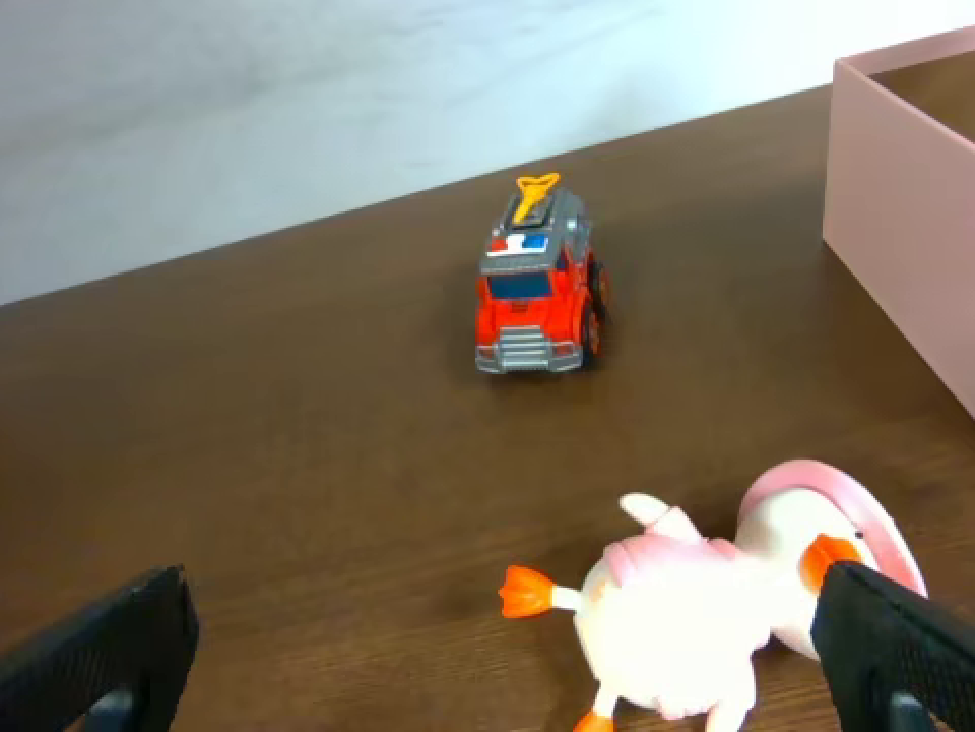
<question>Pushed sideways the long way to the frame's border, which border does the pink-and-white duck toy hit, right or left?</question>
<answer>left</answer>
<question>After turning the picture upside down, would the red toy fire truck end up nearer the top edge than the pink-and-white duck toy?</question>
<answer>no</answer>
<question>If the gripper ignored the item closer to the image's top edge, which of the pink-and-white duck toy or the red toy fire truck would it pick?</question>
<answer>the pink-and-white duck toy</answer>
<question>If the camera fired its flash, would the red toy fire truck catch more of that light than the pink-and-white duck toy?</question>
<answer>no</answer>
